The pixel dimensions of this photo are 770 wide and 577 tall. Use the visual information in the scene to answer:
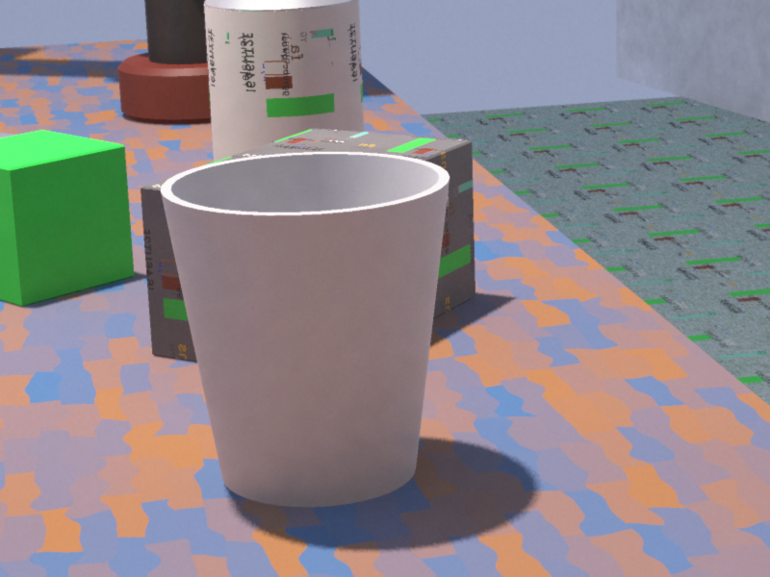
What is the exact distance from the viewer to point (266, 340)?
21.87 inches

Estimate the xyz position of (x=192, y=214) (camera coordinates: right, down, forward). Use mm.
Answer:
(-56, -21, 552)

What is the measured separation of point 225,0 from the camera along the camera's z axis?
0.893m

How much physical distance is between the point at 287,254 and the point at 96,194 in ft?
0.957

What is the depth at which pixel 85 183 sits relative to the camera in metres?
0.812

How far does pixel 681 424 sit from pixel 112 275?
0.297 m

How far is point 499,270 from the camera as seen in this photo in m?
0.829

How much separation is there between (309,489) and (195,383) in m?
0.132

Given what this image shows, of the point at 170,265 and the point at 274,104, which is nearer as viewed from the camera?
the point at 170,265

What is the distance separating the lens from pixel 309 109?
2.937 feet

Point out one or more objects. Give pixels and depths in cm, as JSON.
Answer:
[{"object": "cube", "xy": [62, 216], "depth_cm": 80.6}]

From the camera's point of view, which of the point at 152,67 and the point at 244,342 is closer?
the point at 244,342

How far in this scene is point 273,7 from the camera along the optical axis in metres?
0.881

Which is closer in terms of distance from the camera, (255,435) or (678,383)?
(255,435)

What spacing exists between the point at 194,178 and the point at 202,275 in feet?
0.166

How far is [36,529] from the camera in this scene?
0.567m

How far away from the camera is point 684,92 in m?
5.526

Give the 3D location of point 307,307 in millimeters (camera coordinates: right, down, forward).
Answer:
(-22, 5, 549)
